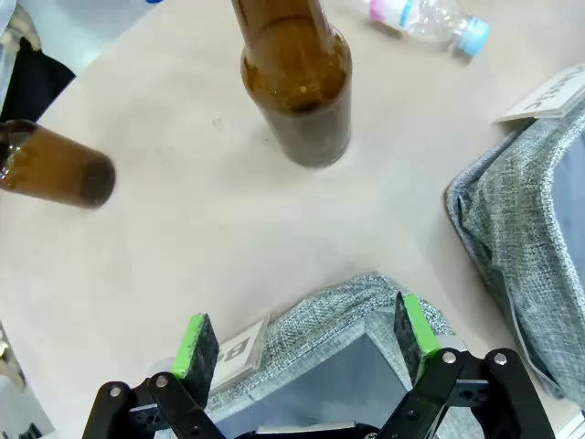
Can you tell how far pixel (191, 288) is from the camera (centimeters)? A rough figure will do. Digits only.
25
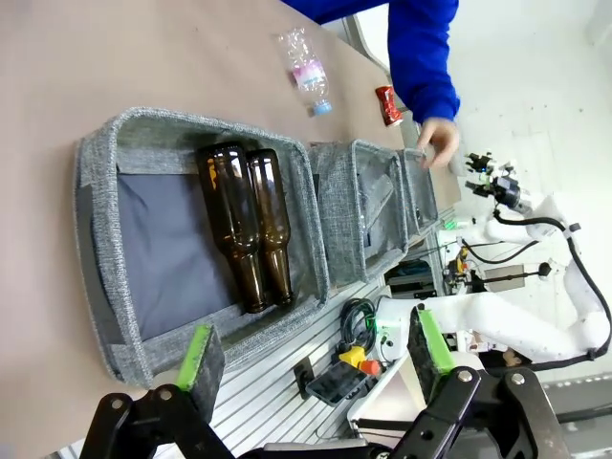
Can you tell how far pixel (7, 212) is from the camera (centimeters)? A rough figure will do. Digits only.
20
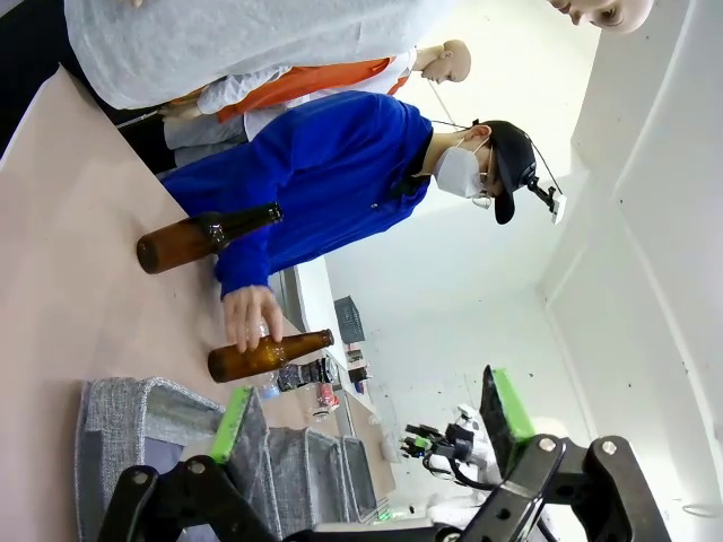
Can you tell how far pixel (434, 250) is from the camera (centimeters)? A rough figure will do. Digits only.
257
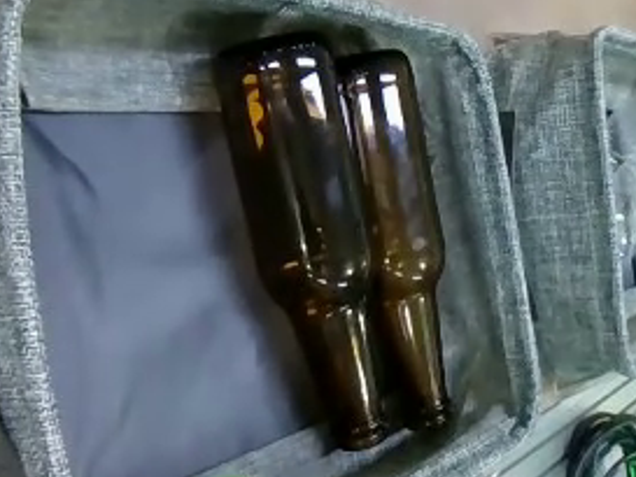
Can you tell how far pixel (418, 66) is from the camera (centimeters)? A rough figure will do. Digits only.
43
